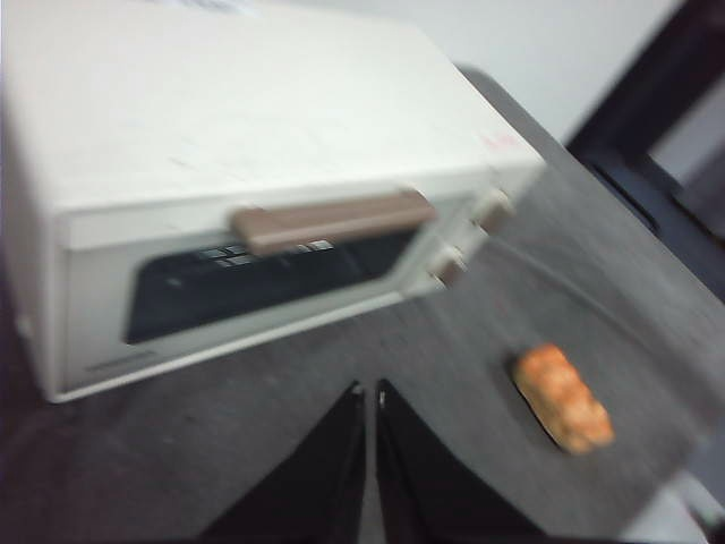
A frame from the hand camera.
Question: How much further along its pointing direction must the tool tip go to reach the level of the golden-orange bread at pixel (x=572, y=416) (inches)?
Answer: Around 12.0 inches to go.

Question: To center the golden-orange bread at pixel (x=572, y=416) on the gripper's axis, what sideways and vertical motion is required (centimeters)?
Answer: Shift 18.9 centimeters right and 22.7 centimeters down.

